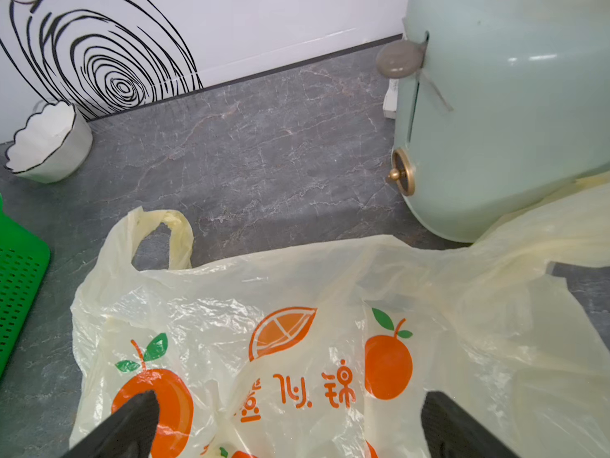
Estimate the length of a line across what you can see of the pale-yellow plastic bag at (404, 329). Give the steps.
True size ~ 34.6 cm
Endpoints: (74, 329), (594, 329)
Apparent size = 594 - 74 = 520 px
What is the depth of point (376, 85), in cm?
34.9
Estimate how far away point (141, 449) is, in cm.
8.5
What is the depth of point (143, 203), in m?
0.385
